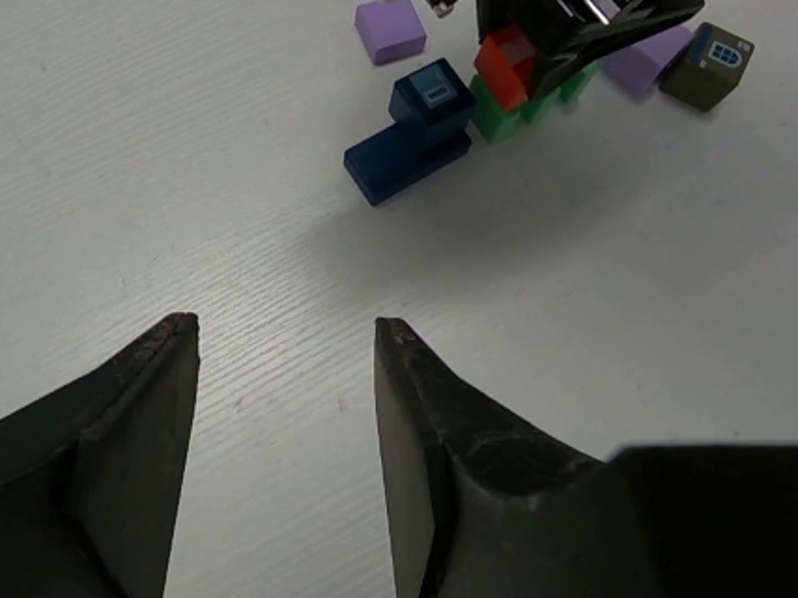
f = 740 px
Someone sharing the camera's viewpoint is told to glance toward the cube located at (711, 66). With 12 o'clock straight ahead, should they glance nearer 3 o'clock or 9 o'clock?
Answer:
3 o'clock
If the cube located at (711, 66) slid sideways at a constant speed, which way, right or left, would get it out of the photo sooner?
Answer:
right
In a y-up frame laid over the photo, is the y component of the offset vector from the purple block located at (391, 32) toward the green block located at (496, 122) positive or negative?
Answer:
negative
